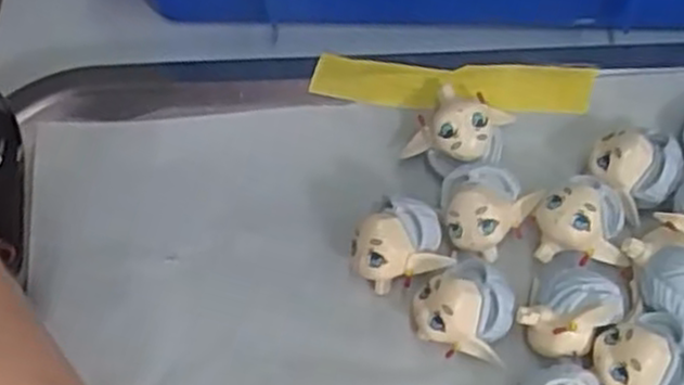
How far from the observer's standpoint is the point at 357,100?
0.900 ft

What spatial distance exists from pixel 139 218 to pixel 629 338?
0.515ft

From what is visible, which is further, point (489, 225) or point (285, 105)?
point (285, 105)

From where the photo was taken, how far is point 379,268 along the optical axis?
0.780 ft

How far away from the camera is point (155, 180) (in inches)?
10.89

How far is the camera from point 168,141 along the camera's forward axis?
280 millimetres

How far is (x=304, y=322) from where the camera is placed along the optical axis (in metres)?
0.249

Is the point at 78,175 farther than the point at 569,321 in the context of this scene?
Yes

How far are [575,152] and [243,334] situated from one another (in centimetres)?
12.4

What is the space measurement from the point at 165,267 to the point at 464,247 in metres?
0.094

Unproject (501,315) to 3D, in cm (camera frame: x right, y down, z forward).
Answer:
(4.5, 3.4, 22.4)

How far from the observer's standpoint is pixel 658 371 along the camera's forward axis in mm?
212

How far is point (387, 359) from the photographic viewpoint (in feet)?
0.788

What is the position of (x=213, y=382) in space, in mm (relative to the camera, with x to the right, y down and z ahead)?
(-38, 56, 241)

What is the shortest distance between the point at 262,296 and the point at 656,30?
0.172 metres

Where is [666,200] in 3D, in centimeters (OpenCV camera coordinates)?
(10.0, 0.2, 24.5)

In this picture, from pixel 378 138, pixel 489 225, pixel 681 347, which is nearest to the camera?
pixel 681 347

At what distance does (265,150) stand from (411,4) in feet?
0.243

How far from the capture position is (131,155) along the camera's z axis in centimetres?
28.0

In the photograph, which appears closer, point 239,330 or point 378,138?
point 239,330

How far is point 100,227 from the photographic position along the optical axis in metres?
0.271

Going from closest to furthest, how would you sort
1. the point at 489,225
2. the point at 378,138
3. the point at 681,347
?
the point at 681,347, the point at 489,225, the point at 378,138

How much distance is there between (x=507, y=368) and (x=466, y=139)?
71 mm
